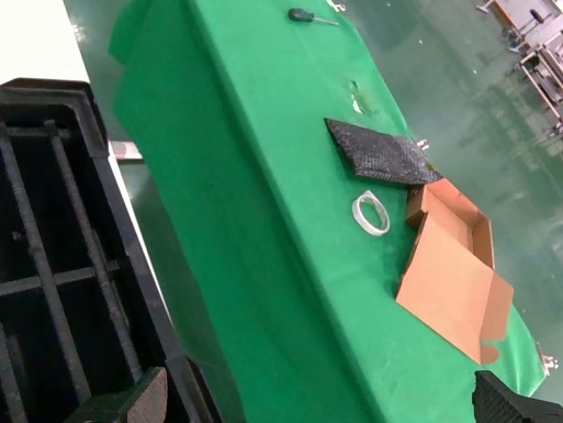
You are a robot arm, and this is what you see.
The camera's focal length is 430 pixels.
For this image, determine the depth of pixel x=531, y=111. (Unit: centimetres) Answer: 554.9 cm
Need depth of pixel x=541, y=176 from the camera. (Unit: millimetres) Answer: 4644 mm
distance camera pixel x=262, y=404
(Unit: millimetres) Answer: 830 mm
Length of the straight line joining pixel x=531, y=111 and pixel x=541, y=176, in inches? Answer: 54.4 in
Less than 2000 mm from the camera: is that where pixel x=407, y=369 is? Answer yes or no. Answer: Yes
